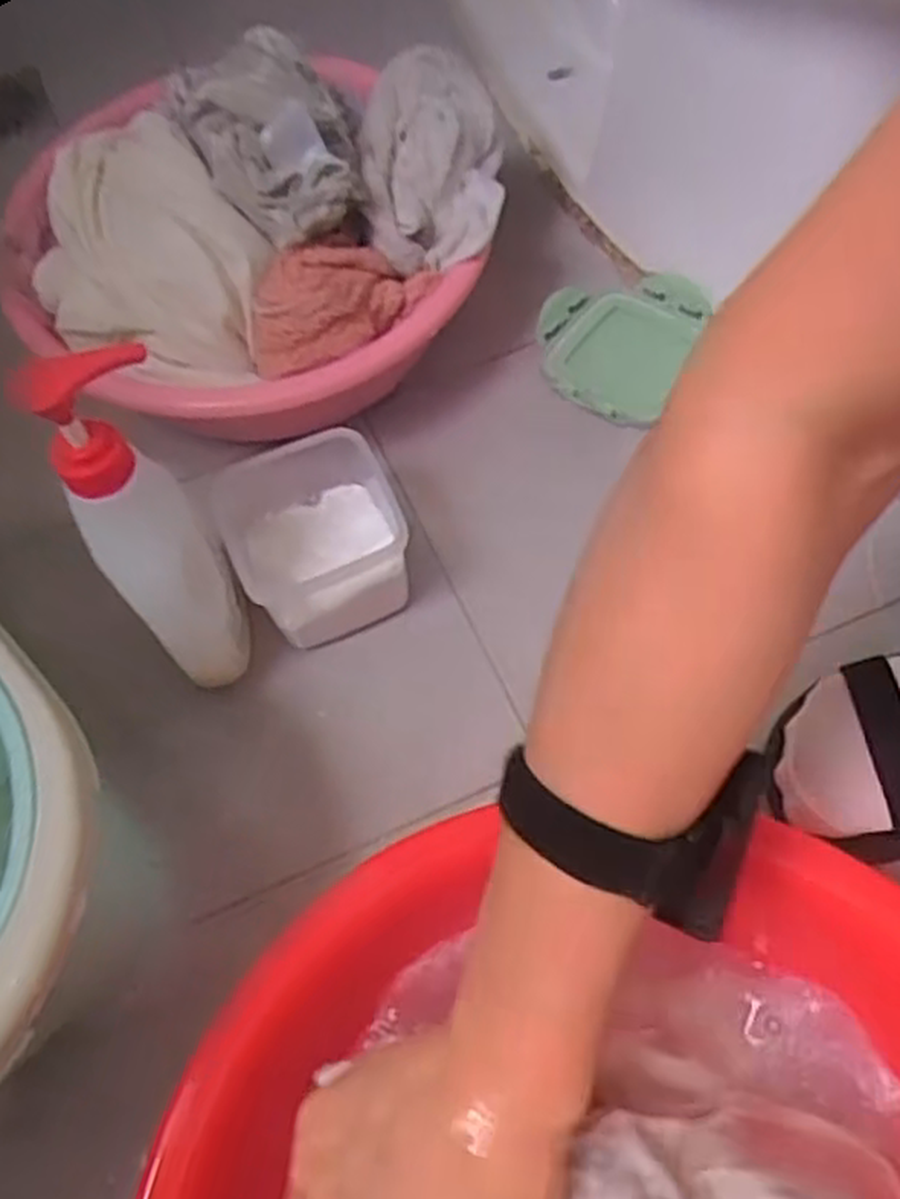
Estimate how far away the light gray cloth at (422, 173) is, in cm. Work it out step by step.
Edges: (416, 45), (445, 269)
Physical span ~ 15.1 cm
Span in the image = sqrt((445 - 416)**2 + (269 - 45)**2) = 226 px
Focal length ~ 930 px
Distance from the camera = focal length * physical span / span in the image = 930 * 15.1 / 226 = 62.1 cm
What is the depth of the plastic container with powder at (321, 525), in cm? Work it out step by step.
Edges: (275, 448), (356, 632)
Physical span ~ 12.8 cm
Span in the image = sqrt((356 - 275)**2 + (632 - 448)**2) = 201 px
Distance from the camera = focal length * physical span / span in the image = 930 * 12.8 / 201 = 59.2 cm
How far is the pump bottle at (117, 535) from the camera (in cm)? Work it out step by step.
Edges: (69, 352), (204, 687)
Physical span ~ 19.0 cm
Span in the image = sqrt((204 - 69)**2 + (687 - 352)**2) = 361 px
Distance from the camera = focal length * physical span / span in the image = 930 * 19.0 / 361 = 48.9 cm
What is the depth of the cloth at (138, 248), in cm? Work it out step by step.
Edges: (152, 109), (152, 376)
Physical span ~ 16.8 cm
Span in the image = 376 - 109 = 267 px
Distance from the camera = focal length * physical span / span in the image = 930 * 16.8 / 267 = 58.5 cm
